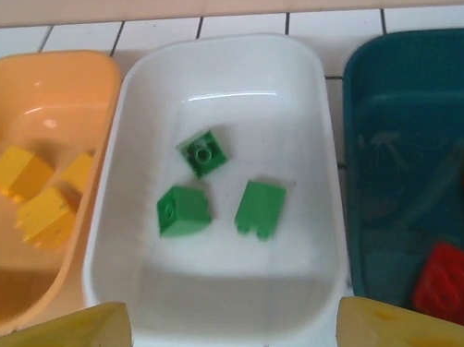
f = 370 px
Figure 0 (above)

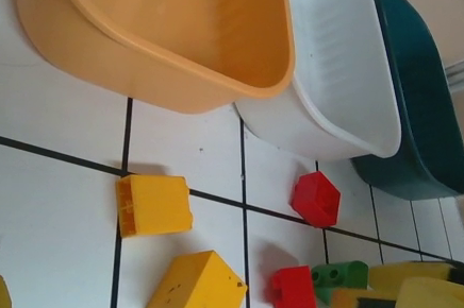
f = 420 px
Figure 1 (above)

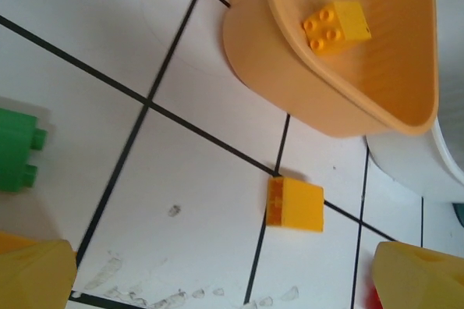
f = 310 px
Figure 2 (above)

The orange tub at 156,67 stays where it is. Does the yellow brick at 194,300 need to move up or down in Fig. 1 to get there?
up
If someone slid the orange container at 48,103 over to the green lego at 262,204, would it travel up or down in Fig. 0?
down
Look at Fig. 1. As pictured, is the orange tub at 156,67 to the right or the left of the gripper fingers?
left
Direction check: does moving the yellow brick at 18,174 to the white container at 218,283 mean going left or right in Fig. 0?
right
